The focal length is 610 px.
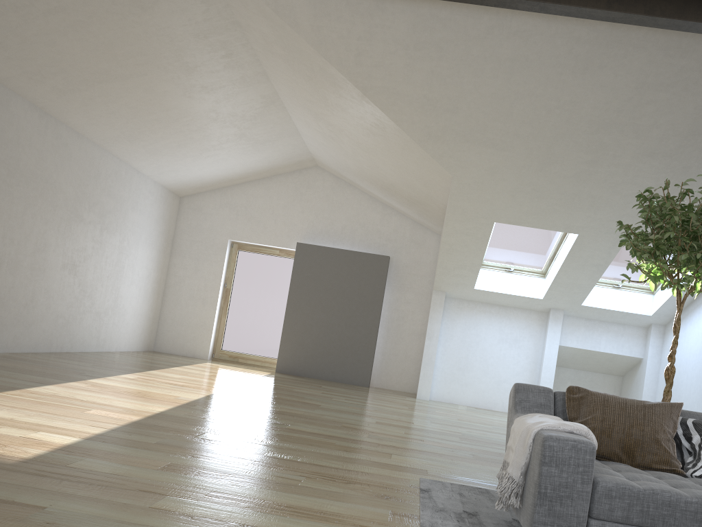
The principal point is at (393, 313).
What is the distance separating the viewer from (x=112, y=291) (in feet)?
29.5

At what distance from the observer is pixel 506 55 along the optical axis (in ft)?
17.4

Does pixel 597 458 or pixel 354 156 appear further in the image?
pixel 354 156

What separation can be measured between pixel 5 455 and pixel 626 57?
17.2 feet

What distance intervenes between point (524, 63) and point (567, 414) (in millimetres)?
3598

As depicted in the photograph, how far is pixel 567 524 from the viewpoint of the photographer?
7.38 feet

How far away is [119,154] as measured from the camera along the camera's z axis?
8.50 meters

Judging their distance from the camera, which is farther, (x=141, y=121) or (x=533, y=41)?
(x=141, y=121)

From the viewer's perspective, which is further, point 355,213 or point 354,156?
point 355,213

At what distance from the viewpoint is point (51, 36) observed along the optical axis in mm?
5609

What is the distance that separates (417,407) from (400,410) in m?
0.78

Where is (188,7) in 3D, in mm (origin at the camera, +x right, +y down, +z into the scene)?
(-1895, -2834, 5626)

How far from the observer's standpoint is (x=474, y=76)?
18.3 ft

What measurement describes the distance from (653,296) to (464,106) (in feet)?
16.1

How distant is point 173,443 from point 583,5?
4.20 metres

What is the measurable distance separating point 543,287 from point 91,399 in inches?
259

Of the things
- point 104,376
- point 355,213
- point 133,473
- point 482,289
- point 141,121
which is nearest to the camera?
point 133,473

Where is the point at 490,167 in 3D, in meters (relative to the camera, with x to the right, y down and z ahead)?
(1.07, -1.61, 6.68)

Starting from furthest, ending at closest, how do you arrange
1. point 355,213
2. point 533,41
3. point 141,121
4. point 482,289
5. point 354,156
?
point 355,213, point 482,289, point 354,156, point 141,121, point 533,41

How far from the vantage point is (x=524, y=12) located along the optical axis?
490 centimetres

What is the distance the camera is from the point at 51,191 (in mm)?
7249

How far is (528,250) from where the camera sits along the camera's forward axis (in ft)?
28.9

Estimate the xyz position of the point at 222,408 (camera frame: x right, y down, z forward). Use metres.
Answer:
(-1.48, 0.82, 5.27)
